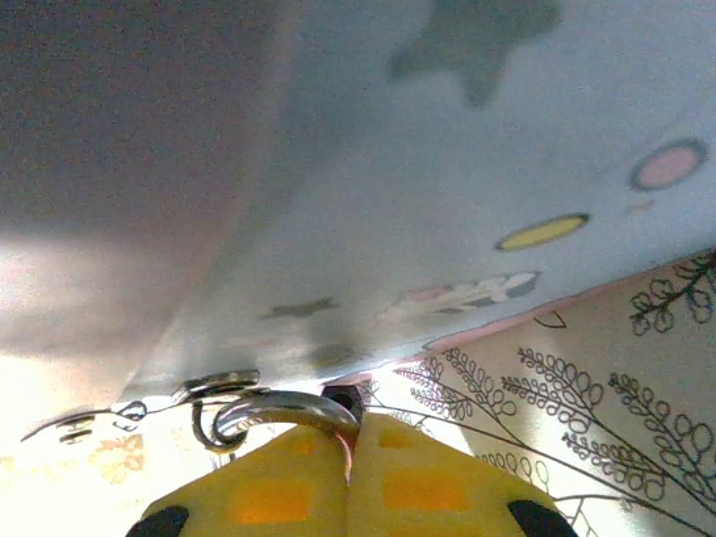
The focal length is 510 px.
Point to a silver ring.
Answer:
(271, 412)

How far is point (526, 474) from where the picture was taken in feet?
0.278

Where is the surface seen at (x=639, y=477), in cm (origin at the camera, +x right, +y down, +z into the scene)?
(3.6, 2.7, 6.8)

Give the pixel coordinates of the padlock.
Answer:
(339,397)

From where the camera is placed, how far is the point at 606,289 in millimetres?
70

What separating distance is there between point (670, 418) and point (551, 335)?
0.019 m

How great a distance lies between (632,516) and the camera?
0.227 ft

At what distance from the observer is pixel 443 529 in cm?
6.1

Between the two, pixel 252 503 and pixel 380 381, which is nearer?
pixel 252 503

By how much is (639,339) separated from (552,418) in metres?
0.020

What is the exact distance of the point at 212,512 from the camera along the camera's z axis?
0.208 feet

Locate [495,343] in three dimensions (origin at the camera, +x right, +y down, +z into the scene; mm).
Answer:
(24, 13, 89)

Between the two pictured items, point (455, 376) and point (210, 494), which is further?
point (455, 376)

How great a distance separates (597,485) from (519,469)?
15mm

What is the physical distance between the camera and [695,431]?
62 millimetres

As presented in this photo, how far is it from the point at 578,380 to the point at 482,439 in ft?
0.081

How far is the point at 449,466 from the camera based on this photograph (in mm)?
74

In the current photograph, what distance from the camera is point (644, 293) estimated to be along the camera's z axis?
6.6 centimetres
